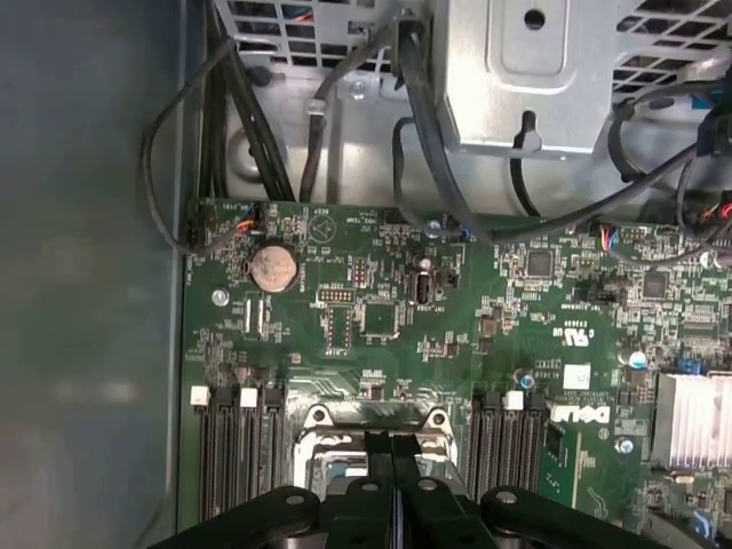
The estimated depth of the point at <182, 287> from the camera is 205 mm.
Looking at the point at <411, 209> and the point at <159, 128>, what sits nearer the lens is the point at <159, 128>.
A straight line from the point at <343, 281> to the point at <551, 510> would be 131 mm long.
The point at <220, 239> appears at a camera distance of 189 mm.
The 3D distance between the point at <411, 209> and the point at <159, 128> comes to 112 mm.
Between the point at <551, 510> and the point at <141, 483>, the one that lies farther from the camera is the point at <141, 483>.
